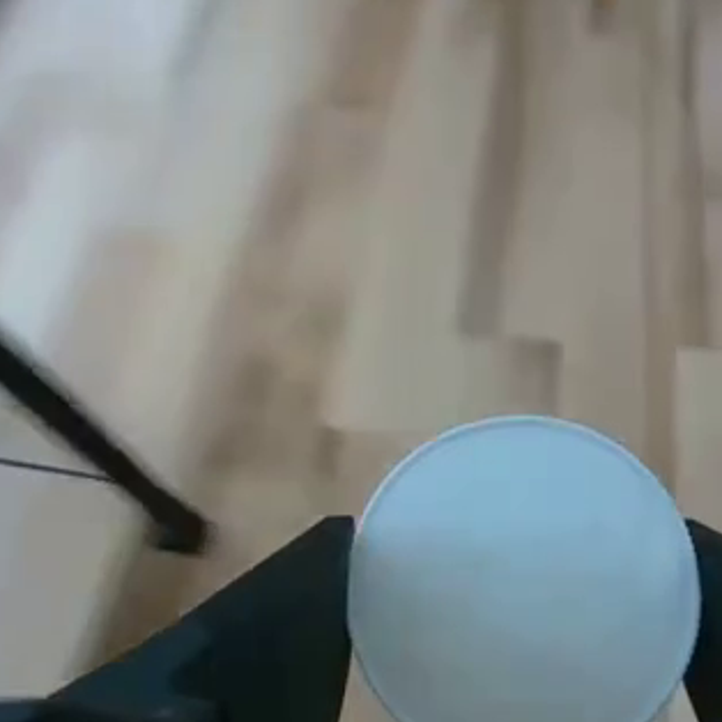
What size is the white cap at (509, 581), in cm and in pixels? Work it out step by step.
Physical size ≈ 4.5 cm
Opposite edges: (396, 468), (648, 720)
Size in pixels = √((648 − 396)² + (720 − 468)²) = 356 px
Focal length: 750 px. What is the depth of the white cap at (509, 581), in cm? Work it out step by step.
Depth = focal length × physical size / size in pixels = 750 × 4.5 / 356 = 9.5 cm
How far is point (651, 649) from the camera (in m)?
0.091
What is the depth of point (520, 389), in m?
0.282
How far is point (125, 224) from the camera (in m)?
0.347
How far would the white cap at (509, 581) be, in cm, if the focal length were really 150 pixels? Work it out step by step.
Depth = focal length × physical size / size in pixels = 150 × 4.5 / 356 = 1.9 cm
